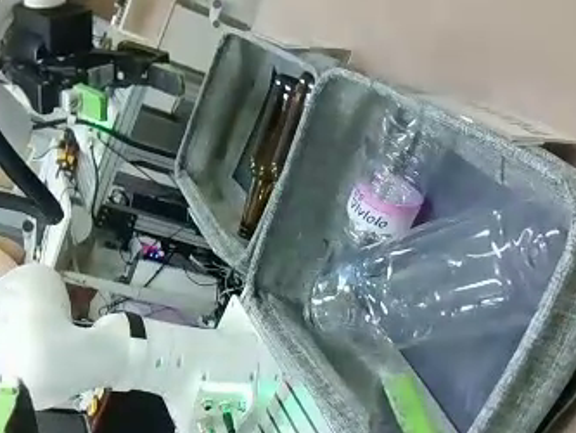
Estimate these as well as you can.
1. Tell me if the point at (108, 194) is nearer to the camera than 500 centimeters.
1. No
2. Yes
2
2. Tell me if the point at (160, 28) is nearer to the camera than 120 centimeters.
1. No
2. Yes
1
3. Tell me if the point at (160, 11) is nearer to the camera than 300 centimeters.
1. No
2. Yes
2
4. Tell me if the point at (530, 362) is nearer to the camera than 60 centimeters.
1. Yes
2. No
1
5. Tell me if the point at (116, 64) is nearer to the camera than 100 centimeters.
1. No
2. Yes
2
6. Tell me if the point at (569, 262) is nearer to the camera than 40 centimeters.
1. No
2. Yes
2
